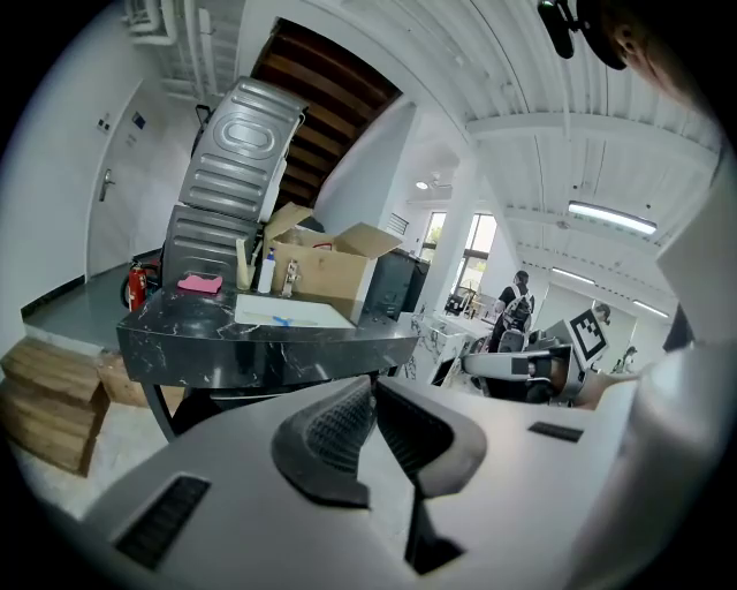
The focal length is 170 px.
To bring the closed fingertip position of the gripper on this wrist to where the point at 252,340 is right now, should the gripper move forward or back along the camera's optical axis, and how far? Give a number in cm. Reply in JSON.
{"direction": "forward", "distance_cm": 25.0}

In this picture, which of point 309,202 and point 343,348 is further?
point 309,202

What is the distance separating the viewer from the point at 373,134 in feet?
5.108

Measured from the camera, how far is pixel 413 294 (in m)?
2.043

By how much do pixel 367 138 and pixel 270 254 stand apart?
6.326 feet

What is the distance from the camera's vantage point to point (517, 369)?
0.146m

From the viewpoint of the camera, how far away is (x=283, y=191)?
218.3cm

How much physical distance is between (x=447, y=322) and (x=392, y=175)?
139.6 centimetres

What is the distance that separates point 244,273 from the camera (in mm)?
639

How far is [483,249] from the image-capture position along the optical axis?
558.7 cm

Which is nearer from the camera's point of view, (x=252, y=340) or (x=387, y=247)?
(x=252, y=340)

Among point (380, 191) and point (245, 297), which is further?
point (380, 191)

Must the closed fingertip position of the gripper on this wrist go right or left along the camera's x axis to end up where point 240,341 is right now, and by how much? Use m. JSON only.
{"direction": "left", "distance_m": 0.303}

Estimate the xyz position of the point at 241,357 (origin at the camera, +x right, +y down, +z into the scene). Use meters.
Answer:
(-0.305, 0.157, 0.347)

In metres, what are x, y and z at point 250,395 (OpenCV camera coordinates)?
(-0.556, 0.487, 0.653)

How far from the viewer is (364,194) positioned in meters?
1.501

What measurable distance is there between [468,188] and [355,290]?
1.681 meters

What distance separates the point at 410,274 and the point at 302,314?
1.341m

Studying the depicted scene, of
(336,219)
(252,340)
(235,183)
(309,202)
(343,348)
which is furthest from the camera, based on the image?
(309,202)

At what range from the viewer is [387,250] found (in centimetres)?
104.6

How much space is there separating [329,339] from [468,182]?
6.872 ft

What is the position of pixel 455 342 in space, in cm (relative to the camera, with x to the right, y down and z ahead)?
(65.4, 38.1, 120.4)

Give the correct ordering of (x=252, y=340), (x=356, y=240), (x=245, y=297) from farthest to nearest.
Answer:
(x=356, y=240) > (x=245, y=297) > (x=252, y=340)

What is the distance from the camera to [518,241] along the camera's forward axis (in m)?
3.622

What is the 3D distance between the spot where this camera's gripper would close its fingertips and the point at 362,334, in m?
0.515

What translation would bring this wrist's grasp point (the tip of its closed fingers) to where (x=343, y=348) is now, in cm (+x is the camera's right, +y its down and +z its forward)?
(-8.6, 12.3, 41.7)

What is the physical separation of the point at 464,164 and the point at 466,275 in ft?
17.006
